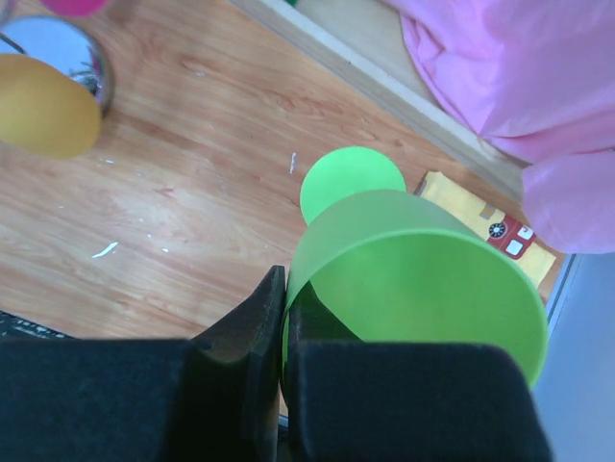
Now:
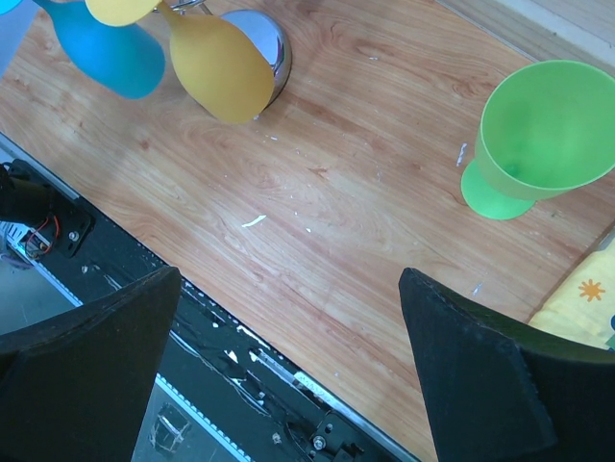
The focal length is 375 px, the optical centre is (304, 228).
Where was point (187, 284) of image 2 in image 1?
[40, 329]
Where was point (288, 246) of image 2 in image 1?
[148, 269]
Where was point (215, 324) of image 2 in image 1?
hidden
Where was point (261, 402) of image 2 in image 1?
hidden
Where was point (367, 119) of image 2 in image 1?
[204, 136]
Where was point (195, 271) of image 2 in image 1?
[47, 314]
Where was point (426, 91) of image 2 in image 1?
[254, 106]
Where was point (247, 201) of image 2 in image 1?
[93, 231]
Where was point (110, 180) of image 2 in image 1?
out of view
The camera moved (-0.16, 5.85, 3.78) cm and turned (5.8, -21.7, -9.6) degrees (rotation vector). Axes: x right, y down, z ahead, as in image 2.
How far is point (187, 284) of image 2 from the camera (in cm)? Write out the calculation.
Same point in image 1: (40, 329)
Lens distortion: small
With the camera's turn undone = (40, 329) rotated by (-5.8, 21.7, 9.6) degrees = (197, 322)
Disparity in y = 322 - 284 = 38 px
Pixels from centre = 322 - 228 = 94 px
Depth = (focal length * move down - pixels from centre * move ahead) / disparity = (375 * 5.85 - 94 * 3.78) / 38 = (2193.75 - 355.32) / 38 = 1838.43 / 38 = 48.4 cm
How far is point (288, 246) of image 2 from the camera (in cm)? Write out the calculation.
Same point in image 1: (148, 269)
Lens distortion: small
With the camera's turn undone = (148, 269) rotated by (-5.8, 21.7, 9.6) degrees = (289, 290)
Disparity in y = 290 - 246 = 44 px
Pixels from centre = 290 - 228 = 62 px
Depth = (focal length * move down - pixels from centre * move ahead) / disparity = (375 * 5.85 - 62 * 3.78) / 44 = (2193.75 - 234.36) / 44 = 1959.39 / 44 = 44.5 cm
